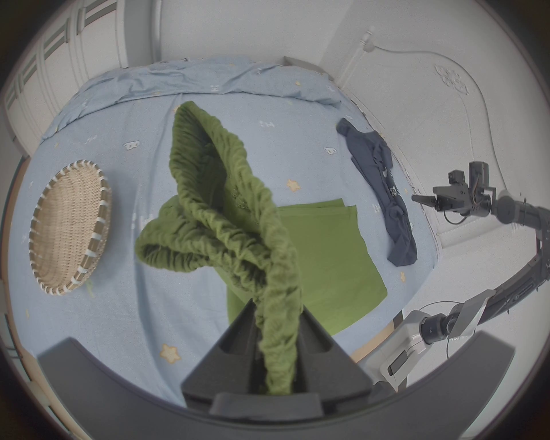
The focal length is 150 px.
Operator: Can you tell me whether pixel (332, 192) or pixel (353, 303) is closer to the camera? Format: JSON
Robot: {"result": "pixel (353, 303)"}
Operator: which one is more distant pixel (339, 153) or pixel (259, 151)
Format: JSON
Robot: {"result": "pixel (339, 153)"}
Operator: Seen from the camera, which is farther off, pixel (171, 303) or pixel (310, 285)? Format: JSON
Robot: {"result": "pixel (310, 285)"}
